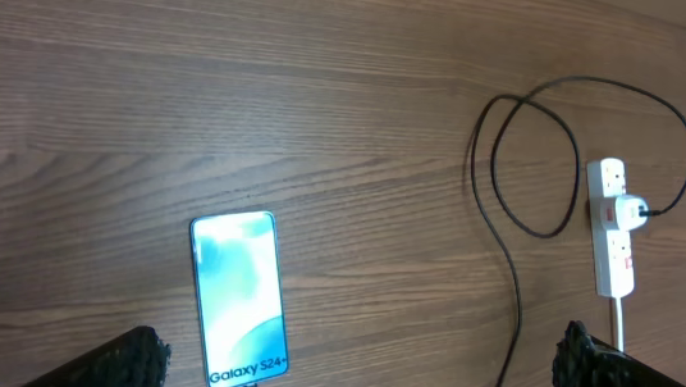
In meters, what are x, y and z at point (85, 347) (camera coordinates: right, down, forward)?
(-0.209, 0.126, 0.345)

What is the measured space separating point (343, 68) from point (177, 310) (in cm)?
29.3

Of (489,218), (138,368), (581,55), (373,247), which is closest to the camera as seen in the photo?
(138,368)

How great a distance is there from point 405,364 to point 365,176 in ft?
0.715

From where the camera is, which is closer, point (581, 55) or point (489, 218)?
point (489, 218)

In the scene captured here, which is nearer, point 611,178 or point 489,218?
point 489,218

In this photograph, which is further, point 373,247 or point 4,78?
point 373,247

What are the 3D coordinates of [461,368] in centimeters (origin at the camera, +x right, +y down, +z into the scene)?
(14.5, 21.4, 49.6)

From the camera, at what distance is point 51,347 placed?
13.25 inches

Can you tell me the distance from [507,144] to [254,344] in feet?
1.313

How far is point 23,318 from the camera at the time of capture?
0.330 m

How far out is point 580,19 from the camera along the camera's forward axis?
62.8 cm

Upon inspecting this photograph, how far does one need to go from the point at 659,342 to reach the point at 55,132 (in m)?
0.888

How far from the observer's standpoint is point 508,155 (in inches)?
21.59

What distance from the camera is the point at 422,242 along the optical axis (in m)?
0.484

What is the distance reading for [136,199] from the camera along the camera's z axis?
1.205 feet

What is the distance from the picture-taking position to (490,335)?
0.518 m

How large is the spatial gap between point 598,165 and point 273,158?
481 mm

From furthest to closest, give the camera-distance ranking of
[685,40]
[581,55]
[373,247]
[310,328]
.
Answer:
1. [685,40]
2. [581,55]
3. [373,247]
4. [310,328]

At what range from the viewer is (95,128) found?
14.14 inches

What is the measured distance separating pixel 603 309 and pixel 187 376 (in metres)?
0.590

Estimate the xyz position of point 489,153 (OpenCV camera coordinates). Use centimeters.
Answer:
(19.2, -5.3, 53.5)

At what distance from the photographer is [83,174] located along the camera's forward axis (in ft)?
1.159
